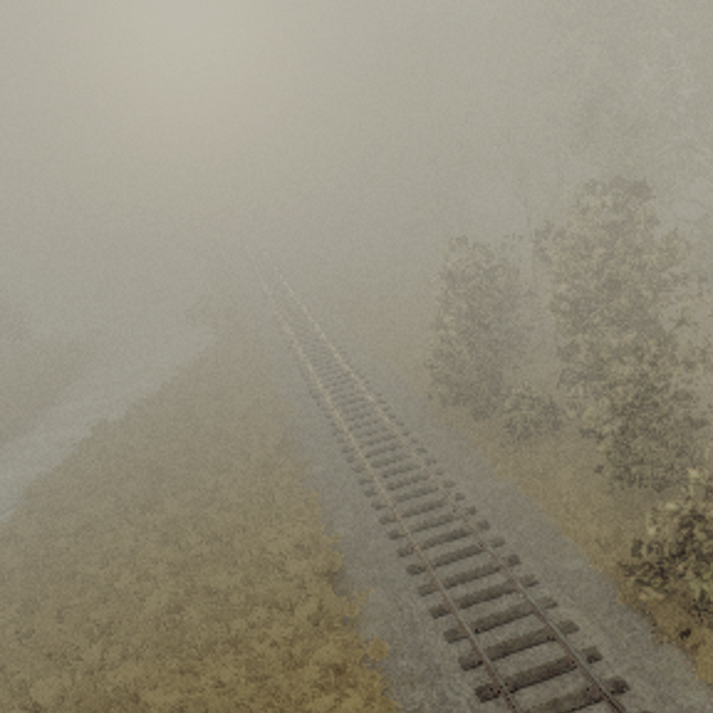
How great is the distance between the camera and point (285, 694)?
16056 millimetres

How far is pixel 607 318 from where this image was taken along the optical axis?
22.8 m

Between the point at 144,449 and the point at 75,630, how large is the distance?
1348 cm

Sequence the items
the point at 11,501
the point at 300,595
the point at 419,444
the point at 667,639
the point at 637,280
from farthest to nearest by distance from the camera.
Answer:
the point at 11,501, the point at 419,444, the point at 637,280, the point at 300,595, the point at 667,639

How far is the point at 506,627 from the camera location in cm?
1574

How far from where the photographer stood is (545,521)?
19875 mm

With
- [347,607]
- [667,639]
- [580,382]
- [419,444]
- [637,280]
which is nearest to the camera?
[667,639]

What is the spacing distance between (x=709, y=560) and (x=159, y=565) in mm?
14882

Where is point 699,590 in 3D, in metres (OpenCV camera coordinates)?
(6.27, 4.30, 13.69)

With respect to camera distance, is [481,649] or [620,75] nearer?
[481,649]

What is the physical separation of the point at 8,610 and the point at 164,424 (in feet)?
47.9

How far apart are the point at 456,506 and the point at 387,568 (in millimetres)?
2831

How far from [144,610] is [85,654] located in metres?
1.88

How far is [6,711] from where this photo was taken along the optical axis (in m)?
17.8

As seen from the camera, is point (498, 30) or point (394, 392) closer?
point (394, 392)

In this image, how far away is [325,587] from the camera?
19327 millimetres

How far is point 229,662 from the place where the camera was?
17.7m

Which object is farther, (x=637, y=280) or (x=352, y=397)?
(x=352, y=397)

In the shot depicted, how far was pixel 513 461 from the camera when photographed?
2421 centimetres

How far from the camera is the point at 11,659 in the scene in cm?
2029
